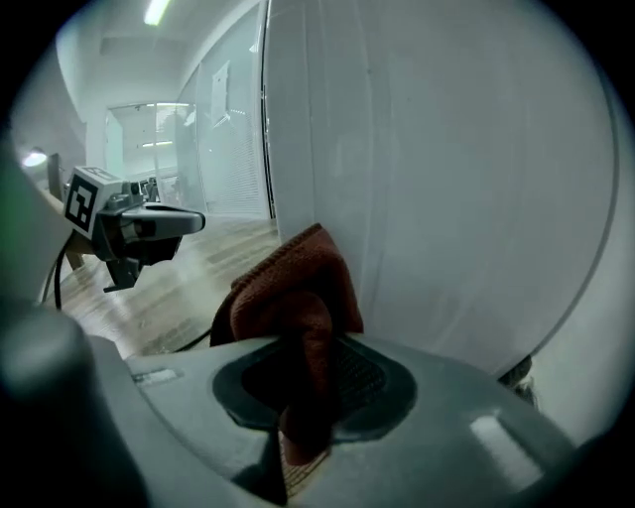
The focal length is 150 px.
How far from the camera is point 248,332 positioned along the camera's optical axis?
8.3 centimetres

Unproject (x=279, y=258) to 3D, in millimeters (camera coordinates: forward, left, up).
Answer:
(93, 25, -2)

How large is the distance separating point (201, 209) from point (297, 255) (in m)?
2.528

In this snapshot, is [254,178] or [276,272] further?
[254,178]

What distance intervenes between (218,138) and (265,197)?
932 millimetres

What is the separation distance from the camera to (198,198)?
177.6 centimetres

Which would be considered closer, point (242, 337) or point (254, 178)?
point (242, 337)

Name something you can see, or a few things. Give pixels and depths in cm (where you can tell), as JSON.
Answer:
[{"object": "cloth", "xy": [293, 297], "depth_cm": 9.2}, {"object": "white side panel", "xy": [437, 179]}]

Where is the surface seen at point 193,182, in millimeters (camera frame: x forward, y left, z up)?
(1701, 1840, 1069)

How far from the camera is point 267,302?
86 mm

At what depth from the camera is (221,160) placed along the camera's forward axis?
1216 millimetres

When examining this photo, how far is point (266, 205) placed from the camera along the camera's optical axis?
115.8cm

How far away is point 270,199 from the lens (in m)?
1.158

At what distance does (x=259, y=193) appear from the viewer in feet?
3.701

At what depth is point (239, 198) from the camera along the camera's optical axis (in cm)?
128.8

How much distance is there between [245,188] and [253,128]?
49.9cm
